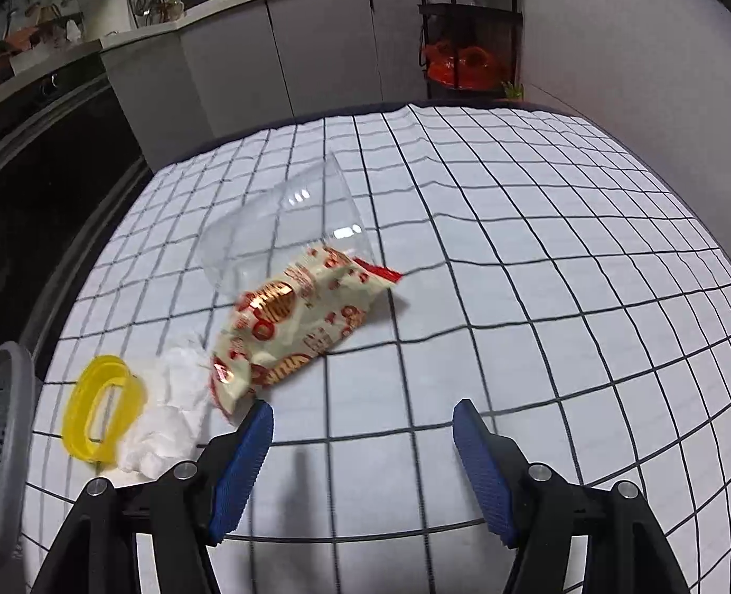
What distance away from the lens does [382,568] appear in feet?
0.32

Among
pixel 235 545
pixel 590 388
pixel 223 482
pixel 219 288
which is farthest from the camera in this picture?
pixel 219 288

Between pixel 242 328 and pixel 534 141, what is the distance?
37.0 cm

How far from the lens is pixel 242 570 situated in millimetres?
99

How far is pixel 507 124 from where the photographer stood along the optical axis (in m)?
0.35

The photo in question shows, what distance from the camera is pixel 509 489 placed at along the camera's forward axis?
64 millimetres

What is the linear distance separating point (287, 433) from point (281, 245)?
0.452 ft

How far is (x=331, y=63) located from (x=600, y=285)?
121.7 cm

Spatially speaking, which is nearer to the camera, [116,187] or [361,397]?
[361,397]

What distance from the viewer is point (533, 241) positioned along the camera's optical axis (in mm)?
208

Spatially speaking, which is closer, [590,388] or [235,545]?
[235,545]

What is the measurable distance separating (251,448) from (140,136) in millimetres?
993

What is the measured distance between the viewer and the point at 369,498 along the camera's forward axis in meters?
0.12

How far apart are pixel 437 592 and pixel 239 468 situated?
0.10m

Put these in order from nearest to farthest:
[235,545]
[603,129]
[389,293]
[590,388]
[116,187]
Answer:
[235,545] < [590,388] < [389,293] < [603,129] < [116,187]

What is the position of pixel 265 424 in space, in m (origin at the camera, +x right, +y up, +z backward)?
(-0.035, -0.044, -0.103)

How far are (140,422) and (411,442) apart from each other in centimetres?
14.3

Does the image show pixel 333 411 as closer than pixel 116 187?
Yes

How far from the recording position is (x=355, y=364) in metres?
0.16

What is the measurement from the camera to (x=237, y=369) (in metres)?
0.14

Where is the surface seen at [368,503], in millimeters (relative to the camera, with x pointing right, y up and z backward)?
(2, -87, -117)

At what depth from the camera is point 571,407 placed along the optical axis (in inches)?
5.16

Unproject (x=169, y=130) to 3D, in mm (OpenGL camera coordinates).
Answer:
(-634, 568, -824)
